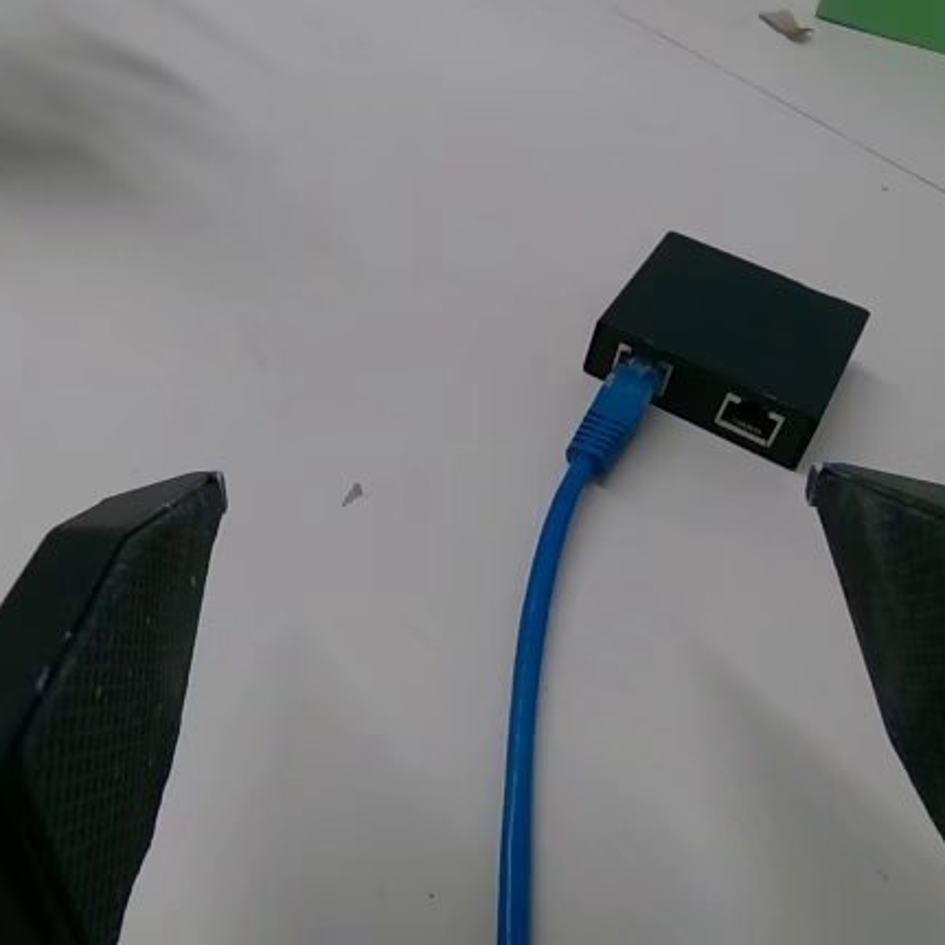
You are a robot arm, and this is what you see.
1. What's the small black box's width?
2.0 inches
